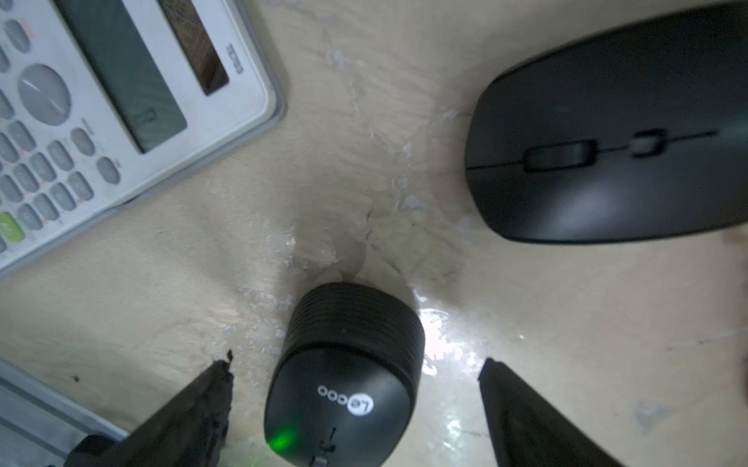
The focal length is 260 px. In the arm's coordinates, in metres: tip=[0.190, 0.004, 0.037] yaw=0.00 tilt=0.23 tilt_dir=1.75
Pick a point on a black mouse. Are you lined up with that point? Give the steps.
Black mouse: at (344, 376)
Where the gripper would land: (363, 374)
Offset right in the picture ≈ -0.007 m
Offset up in the picture ≈ 0.002 m
Picture right, in the arm's axes = (cos(yaw), sin(yaw)) = (cos(0.00), sin(0.00)) = (1.000, 0.000)
Picture up, in the arm's axes = (-sin(yaw), cos(yaw)) = (0.000, 1.000)
Move = offset right * picture right + offset up * picture up = -0.007 * (1.000, 0.000) + 0.002 * (0.000, 1.000) = (-0.007, 0.002) m
Target = tip + move = (0.190, 0.004) + (-0.007, 0.002) = (0.183, 0.006) m
Length of the move = sqrt((-0.007)^2 + 0.002^2) = 0.007 m
Lined up (within 0.02 m)? 0.007 < 0.02, so yes
